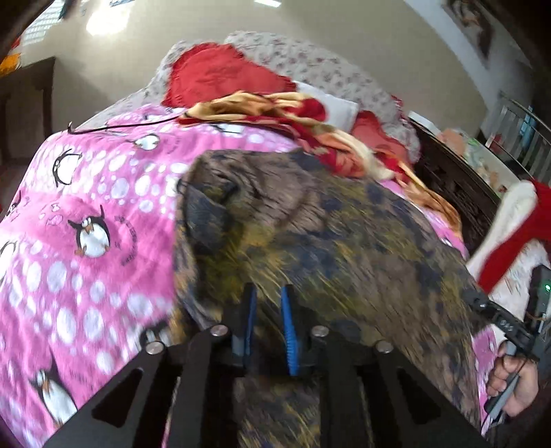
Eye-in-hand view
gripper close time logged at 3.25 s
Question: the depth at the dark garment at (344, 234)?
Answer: About 21.1 centimeters.

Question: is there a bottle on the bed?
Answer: No, there's no bottle on the bed.

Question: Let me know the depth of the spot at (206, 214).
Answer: About 14.7 centimeters.

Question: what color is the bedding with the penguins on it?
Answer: Pink with white spots

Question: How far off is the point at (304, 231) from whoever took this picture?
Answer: About 19.5 centimeters.

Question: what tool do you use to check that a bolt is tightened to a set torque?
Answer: A torque wrench

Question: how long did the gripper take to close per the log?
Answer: The log says it took 3.25 s to close.

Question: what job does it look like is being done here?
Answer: It looks like a dark piece of cloth is being spread out or folded on a bed.

